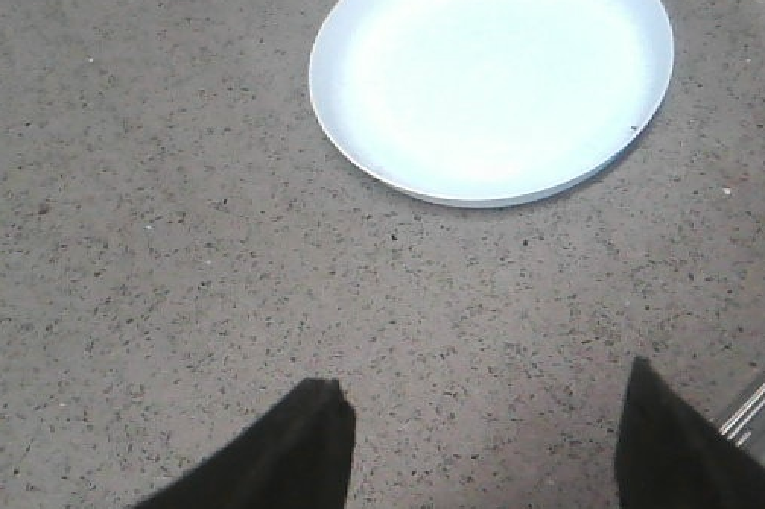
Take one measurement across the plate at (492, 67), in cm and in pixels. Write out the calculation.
Real span ≈ 18.2 cm
Edges: (307, 70), (672, 70)
Span in the image = 672 - 307 = 365 px
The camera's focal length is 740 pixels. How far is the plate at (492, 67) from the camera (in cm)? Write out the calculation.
Distance from the camera = focal length · real span / span in the image = 740 · 18.2 / 365 = 36.9 cm
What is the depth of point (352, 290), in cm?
33.6
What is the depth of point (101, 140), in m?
0.399
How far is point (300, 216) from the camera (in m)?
0.360
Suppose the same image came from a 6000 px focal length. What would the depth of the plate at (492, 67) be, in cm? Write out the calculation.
Distance from the camera = focal length · real span / span in the image = 6000 · 18.2 / 365 = 299.2 cm
